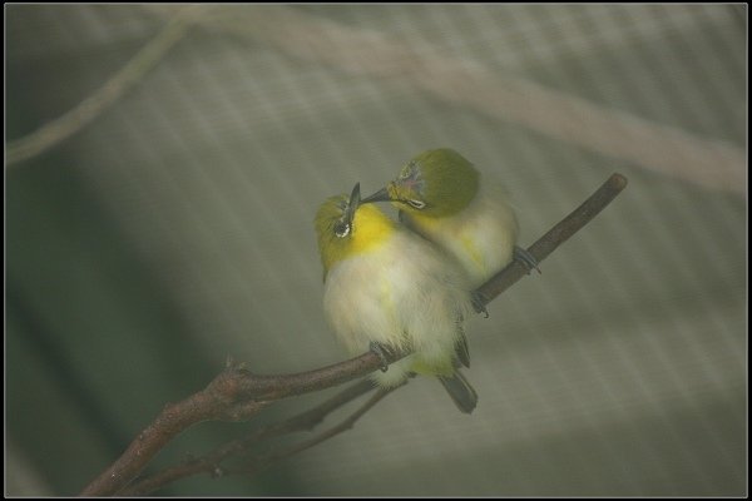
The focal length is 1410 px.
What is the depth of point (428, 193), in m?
0.435
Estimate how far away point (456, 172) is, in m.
0.449
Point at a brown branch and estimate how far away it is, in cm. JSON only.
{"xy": [270, 388], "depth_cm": 40.9}
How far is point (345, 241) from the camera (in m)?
0.450
